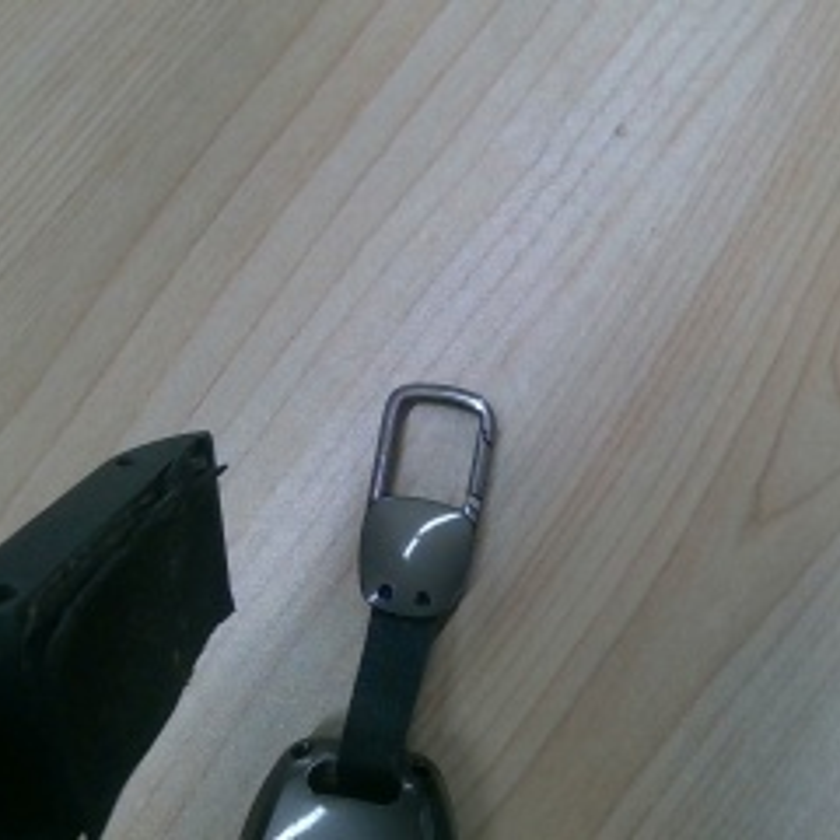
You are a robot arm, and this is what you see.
Spin the picture a full turn in its own plane. Which side of the key fob located at (288, 806) is the metal key clip located at (418, 530) on then, right or left?
right

If I exchange the positions of the metal key clip located at (418, 530) and the key fob located at (288, 806), which way does the metal key clip located at (418, 530) travel in this photo, right or left?
left

If the image were displayed upside down on a monitor, which of the key fob located at (288, 806) or the metal key clip located at (418, 530) would a viewer see further down the screen?
the metal key clip

